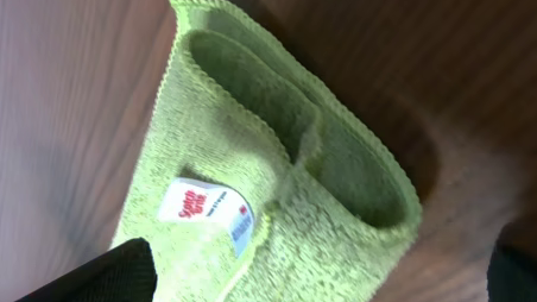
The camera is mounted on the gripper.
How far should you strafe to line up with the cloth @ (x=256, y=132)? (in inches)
Left 0.7 inches.
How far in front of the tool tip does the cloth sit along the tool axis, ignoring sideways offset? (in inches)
0.8 inches.
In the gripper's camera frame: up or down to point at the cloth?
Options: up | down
up
